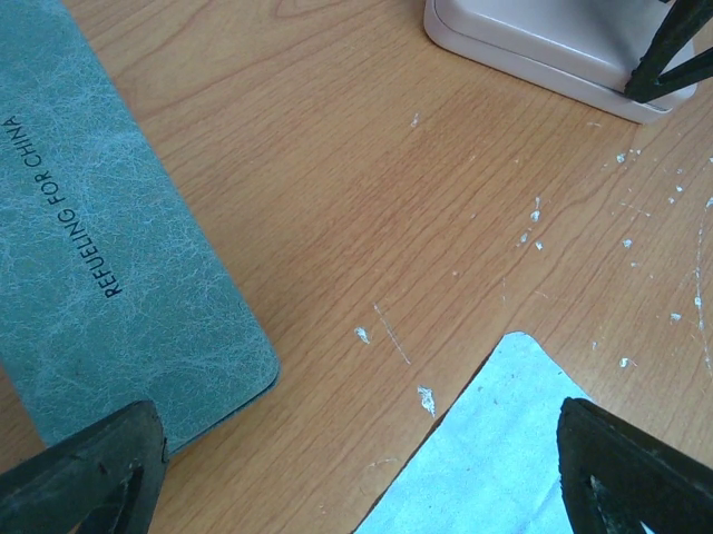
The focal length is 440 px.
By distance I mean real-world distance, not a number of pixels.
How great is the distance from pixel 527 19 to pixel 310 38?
11.6 centimetres

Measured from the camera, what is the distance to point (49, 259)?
0.414 feet

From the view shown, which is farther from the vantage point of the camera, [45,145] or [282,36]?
[282,36]

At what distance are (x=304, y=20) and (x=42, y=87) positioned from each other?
0.13m

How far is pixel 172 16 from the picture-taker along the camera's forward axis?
0.20 m

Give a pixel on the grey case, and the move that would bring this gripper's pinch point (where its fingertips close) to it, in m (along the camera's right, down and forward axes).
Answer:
[100, 256], offset (-0.078, -0.038, 0.036)

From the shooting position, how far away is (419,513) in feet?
0.55

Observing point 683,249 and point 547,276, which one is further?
point 683,249

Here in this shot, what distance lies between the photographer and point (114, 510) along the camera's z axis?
81 millimetres

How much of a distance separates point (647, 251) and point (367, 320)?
172 mm

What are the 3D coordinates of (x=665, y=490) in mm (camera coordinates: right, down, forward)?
(45, 32, 62)

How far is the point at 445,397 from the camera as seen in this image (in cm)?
18.4

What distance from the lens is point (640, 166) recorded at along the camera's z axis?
0.856 feet

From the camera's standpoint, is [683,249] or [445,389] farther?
[683,249]

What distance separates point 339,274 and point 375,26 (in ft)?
0.47

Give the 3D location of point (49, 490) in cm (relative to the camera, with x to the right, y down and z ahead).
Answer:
(-4.4, 3.2, 6.2)

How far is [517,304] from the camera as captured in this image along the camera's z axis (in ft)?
0.68

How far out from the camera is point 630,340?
220 millimetres
